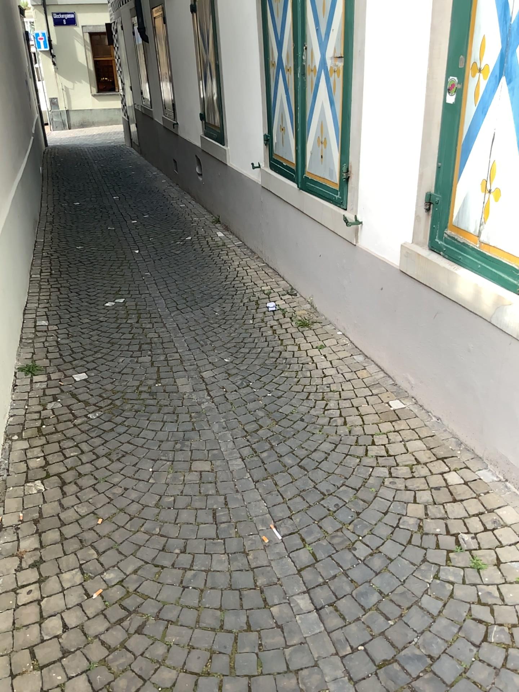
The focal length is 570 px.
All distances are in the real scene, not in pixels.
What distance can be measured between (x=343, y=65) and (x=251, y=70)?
1.83m

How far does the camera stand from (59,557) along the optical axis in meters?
2.14

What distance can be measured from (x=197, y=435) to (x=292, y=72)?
8.45ft

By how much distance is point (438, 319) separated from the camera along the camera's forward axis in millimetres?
2738

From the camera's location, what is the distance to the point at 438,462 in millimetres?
2570

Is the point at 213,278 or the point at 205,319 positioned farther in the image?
the point at 213,278

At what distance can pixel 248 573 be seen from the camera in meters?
2.10

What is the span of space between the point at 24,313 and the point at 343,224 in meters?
2.42

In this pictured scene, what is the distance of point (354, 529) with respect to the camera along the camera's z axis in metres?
2.27

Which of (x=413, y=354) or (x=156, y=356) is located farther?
(x=156, y=356)

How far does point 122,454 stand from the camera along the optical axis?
274 centimetres

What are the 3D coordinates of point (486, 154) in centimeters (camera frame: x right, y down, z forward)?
(88, -71, 222)

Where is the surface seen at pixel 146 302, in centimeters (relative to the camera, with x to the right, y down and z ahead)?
(-90, -28, 458)

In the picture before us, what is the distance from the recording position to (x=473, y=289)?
7.97 ft

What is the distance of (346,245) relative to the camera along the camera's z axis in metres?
3.58

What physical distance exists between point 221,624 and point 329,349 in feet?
6.75

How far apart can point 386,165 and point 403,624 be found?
2137 mm

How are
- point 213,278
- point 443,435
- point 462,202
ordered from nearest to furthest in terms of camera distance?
1. point 462,202
2. point 443,435
3. point 213,278

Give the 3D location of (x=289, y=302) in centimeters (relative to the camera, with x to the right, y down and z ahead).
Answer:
(24, -27, 437)

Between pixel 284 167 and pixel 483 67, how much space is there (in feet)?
7.76

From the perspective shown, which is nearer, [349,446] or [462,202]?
[462,202]

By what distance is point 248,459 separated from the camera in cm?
273

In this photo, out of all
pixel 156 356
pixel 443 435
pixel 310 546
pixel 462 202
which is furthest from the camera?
pixel 156 356
